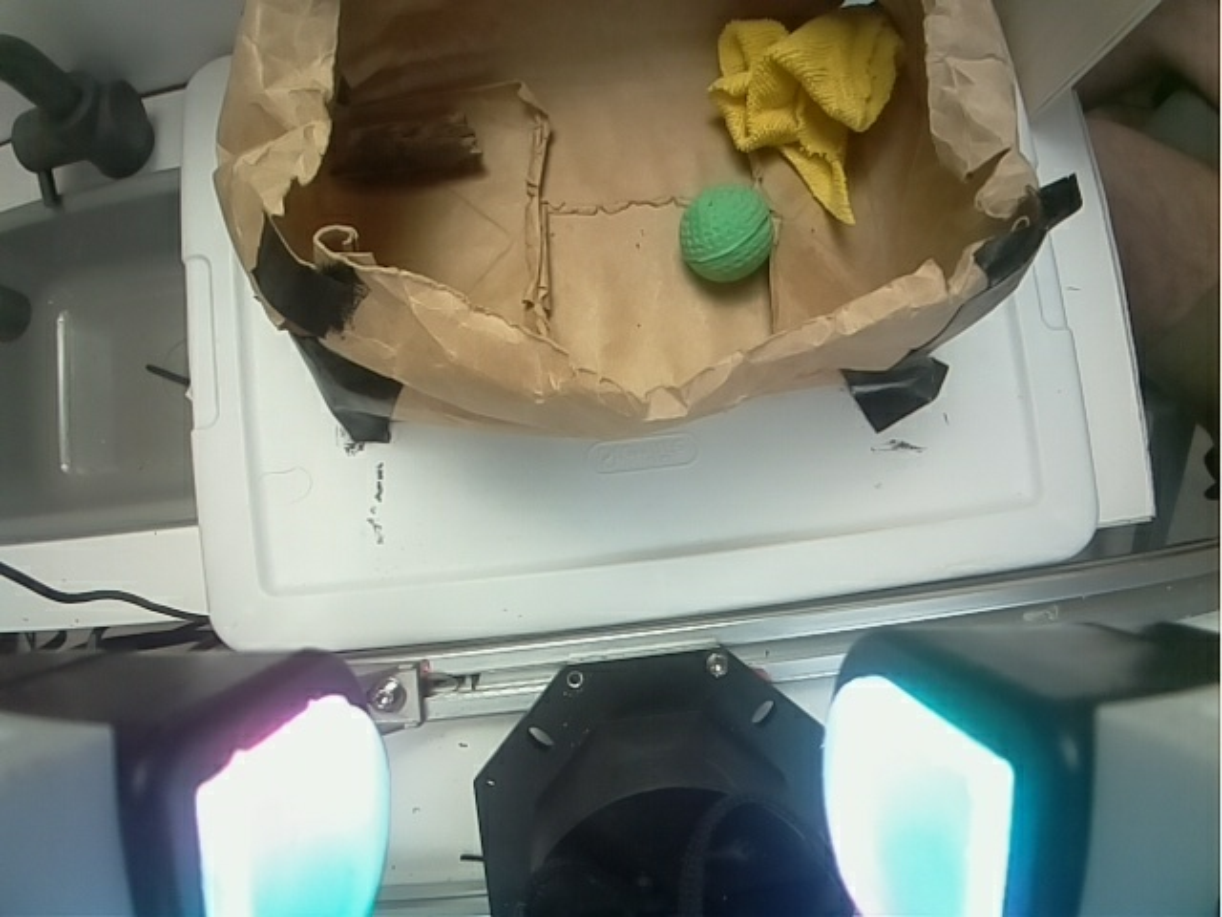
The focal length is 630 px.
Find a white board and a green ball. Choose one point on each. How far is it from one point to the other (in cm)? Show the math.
White board: pixel (671, 518), depth ~ 28.4 cm
Green ball: pixel (730, 232), depth ~ 25.4 cm
Difference in the image plane ~ 12.0 cm
Depth difference = 28.4 - 25.4 = 3.0 cm
Distance = sqrt(difference in the image plane**2 + depth difference**2) = sqrt(12.0**2 + 3.0**2) = 12.4 cm
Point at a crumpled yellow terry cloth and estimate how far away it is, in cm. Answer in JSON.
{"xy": [812, 85], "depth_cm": 25.1}
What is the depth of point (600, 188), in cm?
29.1
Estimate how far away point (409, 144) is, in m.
0.28
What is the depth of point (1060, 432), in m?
0.28
